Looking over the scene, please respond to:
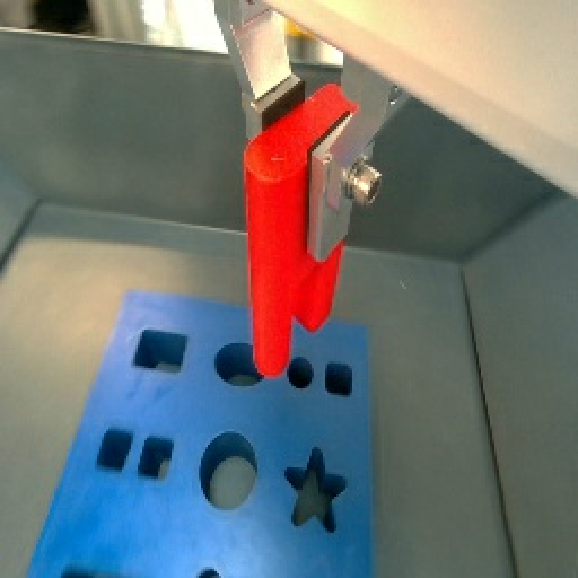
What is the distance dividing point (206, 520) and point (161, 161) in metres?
0.29

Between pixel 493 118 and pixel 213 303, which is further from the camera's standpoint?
pixel 213 303

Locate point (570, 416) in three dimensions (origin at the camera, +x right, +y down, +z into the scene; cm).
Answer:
(23.5, 7.8, 28.5)

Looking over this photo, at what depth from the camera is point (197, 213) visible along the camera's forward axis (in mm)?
434

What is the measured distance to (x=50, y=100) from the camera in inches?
15.00

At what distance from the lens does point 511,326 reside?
348mm

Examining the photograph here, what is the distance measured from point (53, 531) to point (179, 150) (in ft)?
0.95

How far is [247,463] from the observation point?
31.1 cm

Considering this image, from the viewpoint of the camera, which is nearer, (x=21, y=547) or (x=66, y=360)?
(x=21, y=547)

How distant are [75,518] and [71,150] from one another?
311 mm

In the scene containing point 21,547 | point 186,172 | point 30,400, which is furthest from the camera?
point 186,172

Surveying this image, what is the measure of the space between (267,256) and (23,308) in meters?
0.37

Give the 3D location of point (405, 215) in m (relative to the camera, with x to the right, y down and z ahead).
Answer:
(0.141, -0.063, 0.404)

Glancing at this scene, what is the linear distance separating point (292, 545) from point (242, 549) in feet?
0.11

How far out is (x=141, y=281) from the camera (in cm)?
40.2

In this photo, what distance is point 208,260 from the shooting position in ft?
1.37

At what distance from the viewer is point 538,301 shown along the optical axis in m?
0.33

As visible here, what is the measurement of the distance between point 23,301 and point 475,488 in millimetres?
479

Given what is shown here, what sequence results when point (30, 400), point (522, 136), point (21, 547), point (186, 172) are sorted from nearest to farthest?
point (522, 136) < point (21, 547) < point (30, 400) < point (186, 172)

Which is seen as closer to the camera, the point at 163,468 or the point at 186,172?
the point at 163,468

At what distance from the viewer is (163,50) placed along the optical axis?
1.129 feet

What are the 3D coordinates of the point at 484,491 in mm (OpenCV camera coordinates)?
(180, 136, 311)

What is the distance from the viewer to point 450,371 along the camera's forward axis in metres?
0.36
